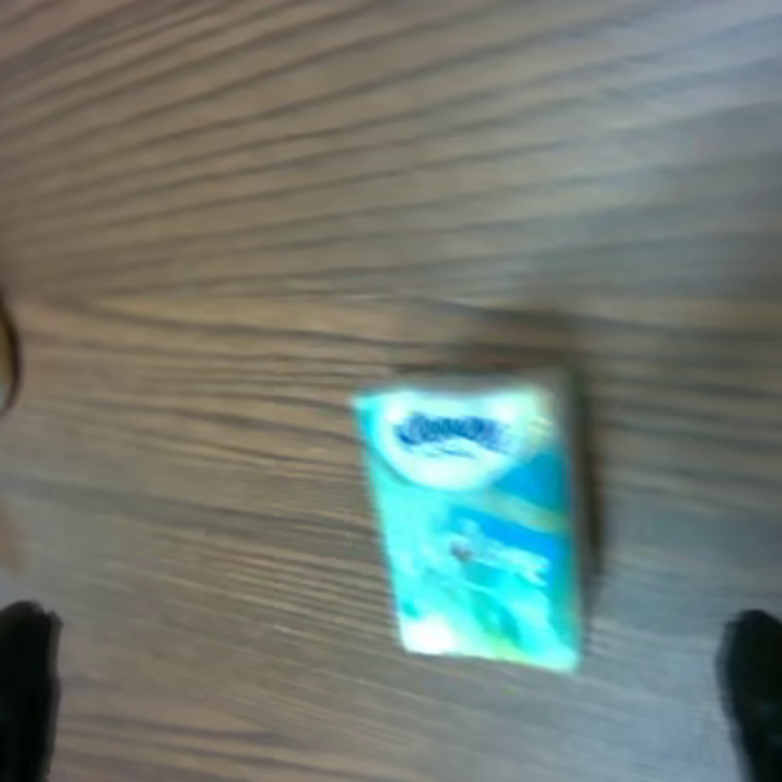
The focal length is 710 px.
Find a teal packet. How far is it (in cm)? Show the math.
Position in the image: (465, 436)
Opposite edges: (382, 531), (577, 520)
Size in the image = √((577 − 382)² + (531 − 520)²) = 195 px
Actual size ≈ 4.9 cm
Distance = focal length × actual size ÷ size in the image = 710 × 4.9 ÷ 195 = 17.8 cm
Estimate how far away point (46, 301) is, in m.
0.253
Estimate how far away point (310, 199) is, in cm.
20.1
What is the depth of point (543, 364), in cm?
18.6
